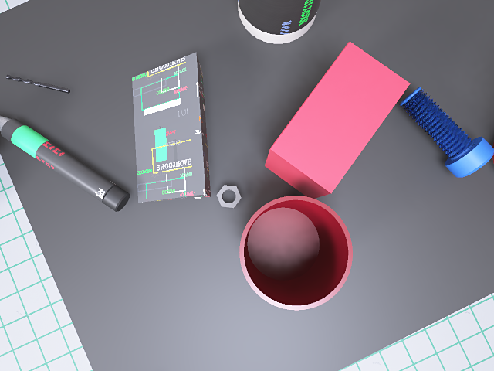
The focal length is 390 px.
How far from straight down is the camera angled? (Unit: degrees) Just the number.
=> 5
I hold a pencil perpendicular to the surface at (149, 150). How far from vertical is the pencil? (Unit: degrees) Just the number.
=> 34
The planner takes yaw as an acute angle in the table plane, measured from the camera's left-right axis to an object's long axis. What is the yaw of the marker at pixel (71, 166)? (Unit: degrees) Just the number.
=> 33
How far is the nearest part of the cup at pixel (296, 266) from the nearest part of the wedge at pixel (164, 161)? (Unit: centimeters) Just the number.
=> 3.4
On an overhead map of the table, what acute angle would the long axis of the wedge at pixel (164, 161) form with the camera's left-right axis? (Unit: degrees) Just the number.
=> 86
